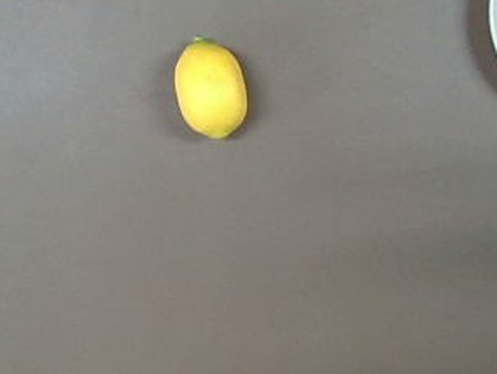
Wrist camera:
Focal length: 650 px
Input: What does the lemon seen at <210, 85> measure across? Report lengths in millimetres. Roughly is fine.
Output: ~60 millimeters.
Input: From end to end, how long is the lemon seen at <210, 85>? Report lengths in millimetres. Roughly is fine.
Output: ~85 millimeters.
